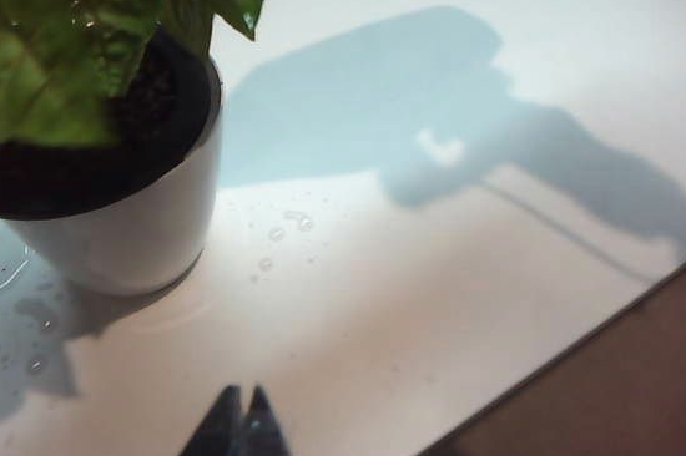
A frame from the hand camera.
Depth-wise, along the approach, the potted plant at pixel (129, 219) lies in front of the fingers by 150 millimetres.
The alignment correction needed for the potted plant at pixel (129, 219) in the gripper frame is 70 millimetres left and 60 millimetres down.
